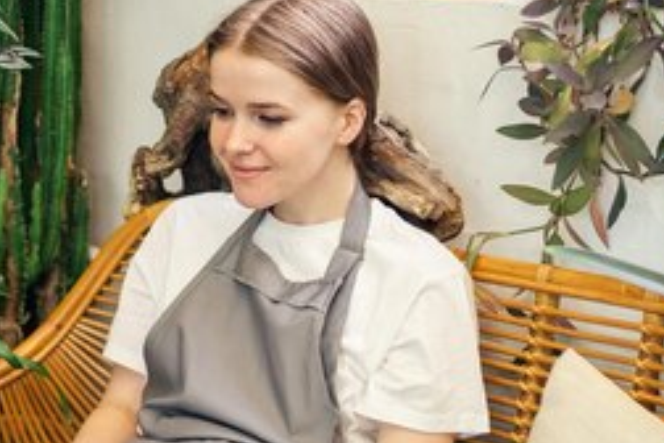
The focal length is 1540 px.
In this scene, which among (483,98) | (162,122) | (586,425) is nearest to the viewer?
(586,425)

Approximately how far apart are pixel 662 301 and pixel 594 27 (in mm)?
354

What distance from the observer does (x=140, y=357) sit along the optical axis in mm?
2071

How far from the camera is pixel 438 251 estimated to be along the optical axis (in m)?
1.95

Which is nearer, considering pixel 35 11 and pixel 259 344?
pixel 259 344

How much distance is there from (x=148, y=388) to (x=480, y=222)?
1.75 feet

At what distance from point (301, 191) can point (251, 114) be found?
15 centimetres

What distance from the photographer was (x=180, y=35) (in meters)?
2.57

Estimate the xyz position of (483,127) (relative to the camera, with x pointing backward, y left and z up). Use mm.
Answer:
(-2174, -214, 132)

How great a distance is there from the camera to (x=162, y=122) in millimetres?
2621

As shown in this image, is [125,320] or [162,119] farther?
[162,119]

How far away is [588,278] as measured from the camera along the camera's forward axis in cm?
195

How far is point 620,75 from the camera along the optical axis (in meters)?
1.91

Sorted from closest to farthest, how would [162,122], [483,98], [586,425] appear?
1. [586,425]
2. [483,98]
3. [162,122]

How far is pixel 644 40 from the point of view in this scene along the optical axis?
6.19 ft

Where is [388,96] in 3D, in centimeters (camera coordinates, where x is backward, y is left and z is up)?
(-231, -8, 19)

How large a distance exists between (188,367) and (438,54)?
60 centimetres

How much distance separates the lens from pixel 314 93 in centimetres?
189

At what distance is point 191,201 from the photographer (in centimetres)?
214

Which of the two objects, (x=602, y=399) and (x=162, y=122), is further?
(x=162, y=122)

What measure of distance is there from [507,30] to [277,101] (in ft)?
1.39

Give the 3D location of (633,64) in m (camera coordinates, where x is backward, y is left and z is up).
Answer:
(-1.90, -0.37, 0.19)

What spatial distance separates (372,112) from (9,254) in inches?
34.6
